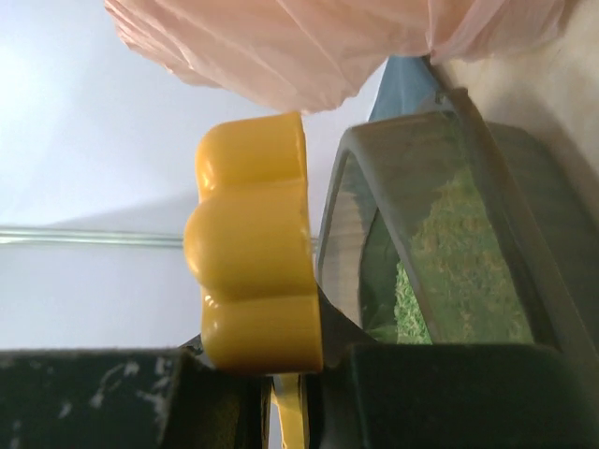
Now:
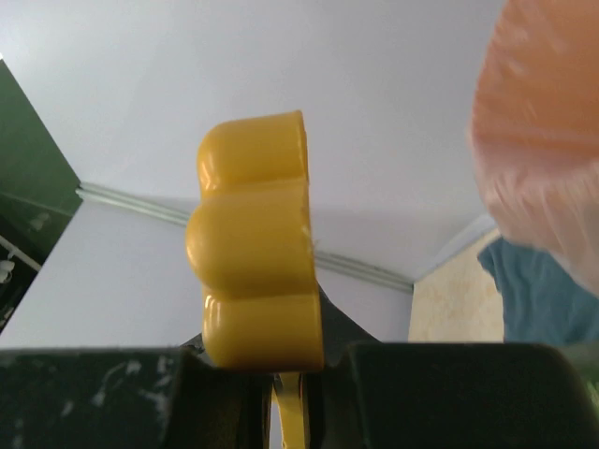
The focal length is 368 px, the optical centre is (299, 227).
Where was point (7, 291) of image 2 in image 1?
out of view
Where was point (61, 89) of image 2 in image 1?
out of view
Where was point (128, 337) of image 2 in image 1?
hidden
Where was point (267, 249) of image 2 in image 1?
moved
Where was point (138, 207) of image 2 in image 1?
[49, 236]
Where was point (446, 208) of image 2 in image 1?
[321, 150]
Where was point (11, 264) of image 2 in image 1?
out of view
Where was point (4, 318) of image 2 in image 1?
out of view
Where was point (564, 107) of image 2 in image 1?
out of view
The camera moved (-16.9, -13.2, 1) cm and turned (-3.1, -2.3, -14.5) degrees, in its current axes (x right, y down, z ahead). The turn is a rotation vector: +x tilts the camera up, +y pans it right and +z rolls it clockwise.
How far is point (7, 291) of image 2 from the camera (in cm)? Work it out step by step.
Match in image 1: out of view, so can't triangulate
Depth by eye ≈ 196.6 cm
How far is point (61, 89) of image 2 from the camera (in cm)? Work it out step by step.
Match in image 1: out of view, so can't triangulate
Depth by eye ≈ 66.6 cm
